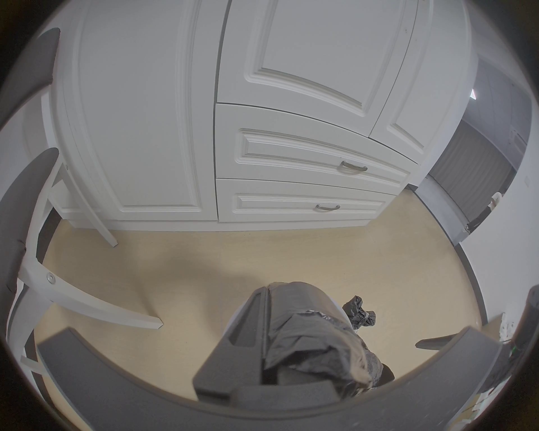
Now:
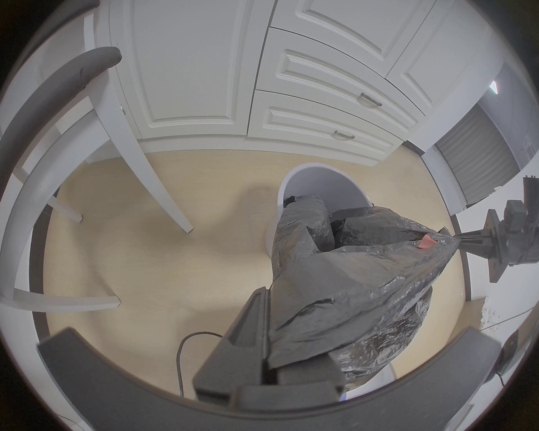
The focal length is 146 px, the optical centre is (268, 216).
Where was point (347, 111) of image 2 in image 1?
[327, 184]
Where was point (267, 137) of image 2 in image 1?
[240, 220]
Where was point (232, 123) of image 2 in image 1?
[200, 210]
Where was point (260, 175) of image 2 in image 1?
[235, 263]
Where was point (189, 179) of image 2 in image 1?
[160, 267]
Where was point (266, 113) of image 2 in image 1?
[234, 199]
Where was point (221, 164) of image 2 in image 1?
[194, 251]
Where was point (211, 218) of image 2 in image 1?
[181, 314]
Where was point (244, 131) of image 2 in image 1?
[215, 217]
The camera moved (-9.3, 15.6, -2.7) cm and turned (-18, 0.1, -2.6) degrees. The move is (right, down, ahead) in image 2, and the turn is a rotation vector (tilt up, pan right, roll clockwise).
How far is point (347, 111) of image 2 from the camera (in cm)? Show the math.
In image 1: (327, 184)
Lens distortion: too large to triangulate
Depth by eye ≈ 42.4 cm
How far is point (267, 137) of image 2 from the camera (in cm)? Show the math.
In image 1: (240, 220)
Lens distortion: too large to triangulate
Depth by eye ≈ 52.1 cm
